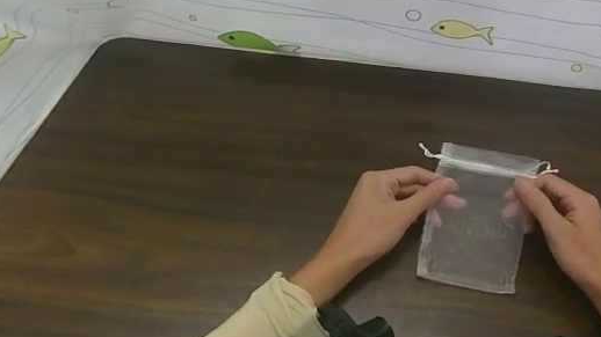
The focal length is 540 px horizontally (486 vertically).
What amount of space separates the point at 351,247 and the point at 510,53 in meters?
0.326

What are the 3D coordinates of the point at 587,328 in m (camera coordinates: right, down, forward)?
(0.256, 0.159, 0.455)

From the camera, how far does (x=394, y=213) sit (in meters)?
0.478

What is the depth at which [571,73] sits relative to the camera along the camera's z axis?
590 mm

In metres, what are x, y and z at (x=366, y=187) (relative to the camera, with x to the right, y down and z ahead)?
(0.061, 0.020, 0.486)

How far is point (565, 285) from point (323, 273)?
235mm

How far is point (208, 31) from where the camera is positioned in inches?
26.84

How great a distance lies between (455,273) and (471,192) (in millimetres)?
87

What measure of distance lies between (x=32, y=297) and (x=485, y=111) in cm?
53.0

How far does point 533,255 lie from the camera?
49.7 cm

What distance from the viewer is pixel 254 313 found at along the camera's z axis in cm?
42.9

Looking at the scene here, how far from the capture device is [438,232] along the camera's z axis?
499 millimetres

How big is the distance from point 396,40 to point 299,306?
1.200 ft

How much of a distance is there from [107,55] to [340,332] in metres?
0.502

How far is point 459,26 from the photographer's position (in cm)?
57.7

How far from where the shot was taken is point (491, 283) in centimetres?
48.0

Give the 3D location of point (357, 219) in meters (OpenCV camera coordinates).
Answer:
(0.050, 0.049, 0.466)

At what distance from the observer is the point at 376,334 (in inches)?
17.37
